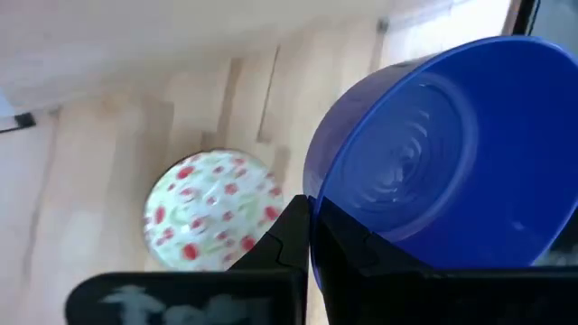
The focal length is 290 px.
For the held blue bowl at pixel x=452, y=153 and the speckled bowl at pixel x=212, y=212, whose distance to the camera is larger? Format: JSON
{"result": "speckled bowl"}
Along the viewing direction, how far away is the surface at x=18, y=242, in mm? Format: JSON
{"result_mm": 251}
At what distance from the camera does the surface at x=322, y=87 appear, in mm? Format: JSON
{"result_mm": 339}
How far away from the viewer does the surface at x=103, y=138 sit, in mm? Format: JSON
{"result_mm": 263}
Tell me how far it is between the held blue bowl at pixel x=452, y=153 and the surface at x=18, y=242. In mm, please. Format: JSON
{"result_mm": 340}
Tell me the distance between the surface at x=408, y=229 and the speckled bowl at pixel x=212, y=212. In mm, please. Format: JSON
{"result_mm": 207}
need distance the surface at x=451, y=75 to the surface at x=239, y=121
In mm, please. Format: JSON
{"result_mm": 220}
